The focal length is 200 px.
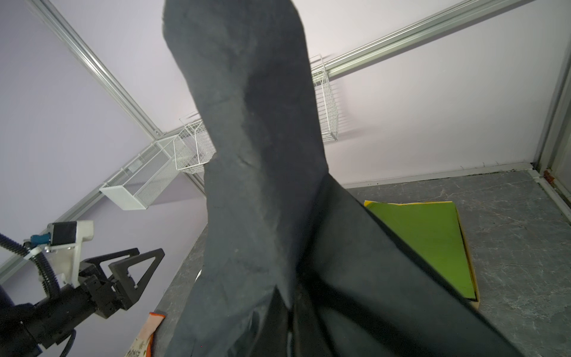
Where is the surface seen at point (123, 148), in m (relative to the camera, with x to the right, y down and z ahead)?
(-0.611, -0.079, 0.738)

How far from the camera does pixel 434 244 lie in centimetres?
43.5

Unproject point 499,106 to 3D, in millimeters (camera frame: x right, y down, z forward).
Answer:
(502, -144, 476)

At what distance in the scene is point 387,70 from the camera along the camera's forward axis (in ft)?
1.605

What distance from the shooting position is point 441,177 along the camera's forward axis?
60.3 centimetres

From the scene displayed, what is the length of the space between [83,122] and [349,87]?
2.768 ft

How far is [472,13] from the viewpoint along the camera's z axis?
14.50 inches

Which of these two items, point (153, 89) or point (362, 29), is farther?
point (153, 89)

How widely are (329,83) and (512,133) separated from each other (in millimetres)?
477

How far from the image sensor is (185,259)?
833 mm

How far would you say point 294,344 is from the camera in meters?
0.065

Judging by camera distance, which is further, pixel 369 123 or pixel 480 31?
pixel 369 123

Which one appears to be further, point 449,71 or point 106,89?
point 106,89

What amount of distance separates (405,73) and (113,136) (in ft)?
3.102

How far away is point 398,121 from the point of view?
563mm

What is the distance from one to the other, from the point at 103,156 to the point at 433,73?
3.319 ft

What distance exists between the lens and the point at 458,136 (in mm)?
544
